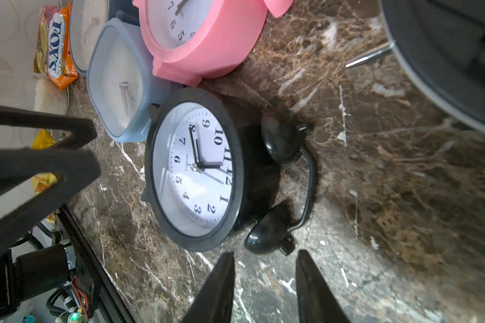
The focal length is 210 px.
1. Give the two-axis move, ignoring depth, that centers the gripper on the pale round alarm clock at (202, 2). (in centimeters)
Left by 4.7 cm and up by 10.7 cm
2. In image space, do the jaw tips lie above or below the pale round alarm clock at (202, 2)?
Below
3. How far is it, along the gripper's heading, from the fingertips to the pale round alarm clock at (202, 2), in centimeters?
About 11.7 cm
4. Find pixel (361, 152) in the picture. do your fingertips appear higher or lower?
Lower
